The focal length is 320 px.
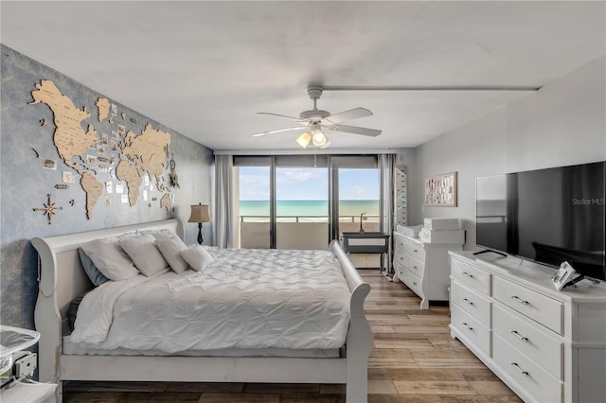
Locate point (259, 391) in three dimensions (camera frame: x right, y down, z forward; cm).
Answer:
(-33, 144, 240)

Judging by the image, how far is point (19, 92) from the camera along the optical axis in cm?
211

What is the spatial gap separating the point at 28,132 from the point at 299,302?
221 centimetres

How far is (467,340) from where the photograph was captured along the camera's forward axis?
2.95 m

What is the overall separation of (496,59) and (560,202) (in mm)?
1115

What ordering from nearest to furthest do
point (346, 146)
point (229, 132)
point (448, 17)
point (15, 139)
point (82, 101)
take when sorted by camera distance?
point (448, 17), point (15, 139), point (82, 101), point (229, 132), point (346, 146)

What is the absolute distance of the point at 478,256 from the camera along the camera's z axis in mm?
3055

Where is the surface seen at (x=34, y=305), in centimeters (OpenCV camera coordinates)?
(-188, 73, 221)

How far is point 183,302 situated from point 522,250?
2.72 metres

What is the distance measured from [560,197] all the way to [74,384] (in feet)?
12.9

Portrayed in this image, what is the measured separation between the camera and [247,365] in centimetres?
222

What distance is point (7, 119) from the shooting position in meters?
2.02

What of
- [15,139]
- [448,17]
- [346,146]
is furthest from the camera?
[346,146]

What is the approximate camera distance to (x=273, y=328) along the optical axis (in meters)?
2.19

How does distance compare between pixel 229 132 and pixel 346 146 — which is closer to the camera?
pixel 229 132

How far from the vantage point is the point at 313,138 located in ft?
8.93

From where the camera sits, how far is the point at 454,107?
334cm

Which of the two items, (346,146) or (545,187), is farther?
(346,146)

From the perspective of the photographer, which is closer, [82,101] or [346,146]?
[82,101]

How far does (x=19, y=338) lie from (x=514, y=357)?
311 centimetres

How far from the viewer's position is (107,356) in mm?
2248

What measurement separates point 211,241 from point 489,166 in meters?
4.61

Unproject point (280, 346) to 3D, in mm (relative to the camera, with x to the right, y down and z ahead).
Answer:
(-153, 1000, 2172)
